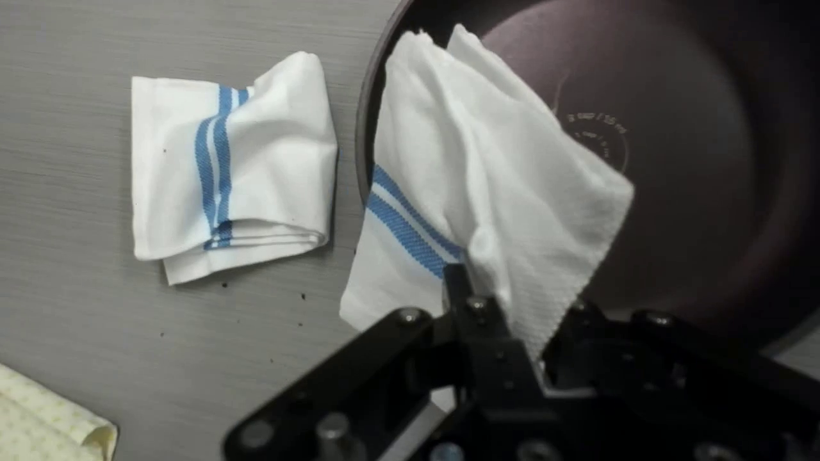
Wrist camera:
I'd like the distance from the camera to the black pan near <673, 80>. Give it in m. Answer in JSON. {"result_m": 0.332}
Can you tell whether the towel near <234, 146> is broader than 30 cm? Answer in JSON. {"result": false}
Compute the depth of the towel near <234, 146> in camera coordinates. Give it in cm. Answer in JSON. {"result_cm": 35.4}
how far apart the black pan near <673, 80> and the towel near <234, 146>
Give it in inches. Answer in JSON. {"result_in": 12.7}
